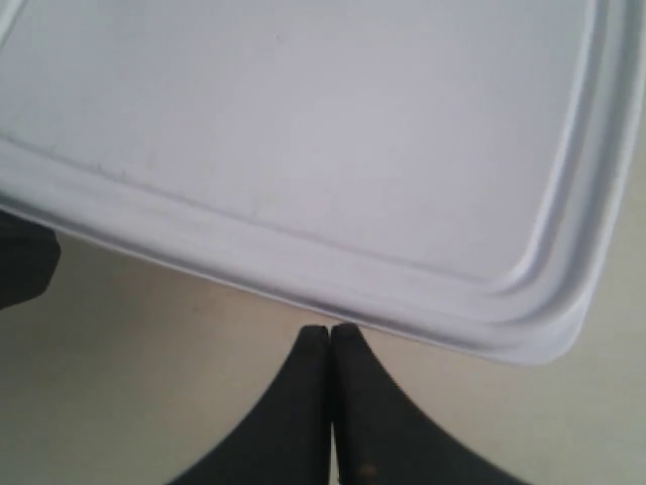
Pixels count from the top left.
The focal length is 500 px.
what depth is pixel (x=624, y=244) at
Answer: Around 17.6 cm
Who's closer to the camera, pixel (x=368, y=355) or pixel (x=225, y=373)?
Answer: Pixel (x=368, y=355)
From where this photo was taken, how far away is pixel (x=637, y=373)?
Answer: Around 16.3 cm
dist pixel (x=225, y=373) to pixel (x=391, y=356)?
Answer: Around 5.8 cm
does pixel (x=391, y=356) sit further than 34 cm away from the lens
Answer: No
Distance of pixel (x=92, y=301) from the lens?
Answer: Around 18.7 cm
What's the depth of pixel (x=441, y=441) in this frame?
Answer: Around 7.0 cm
